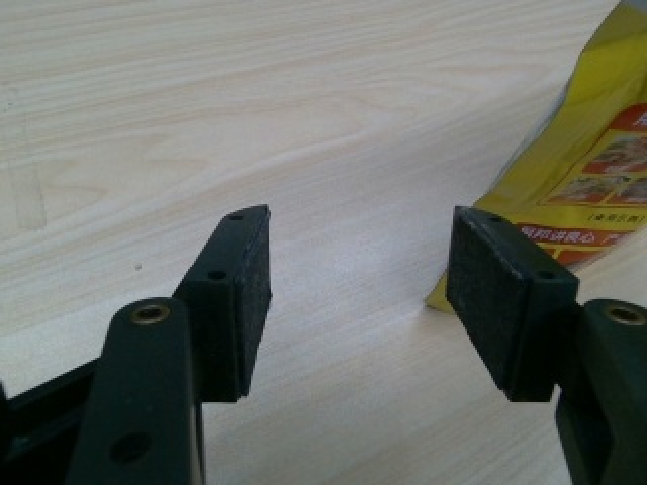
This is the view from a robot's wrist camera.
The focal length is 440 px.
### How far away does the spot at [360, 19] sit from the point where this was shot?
256 mm.

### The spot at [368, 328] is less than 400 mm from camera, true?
Yes.

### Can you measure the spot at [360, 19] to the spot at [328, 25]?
21 mm.

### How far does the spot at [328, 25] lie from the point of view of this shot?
249 mm.

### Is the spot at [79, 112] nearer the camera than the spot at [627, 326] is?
No.

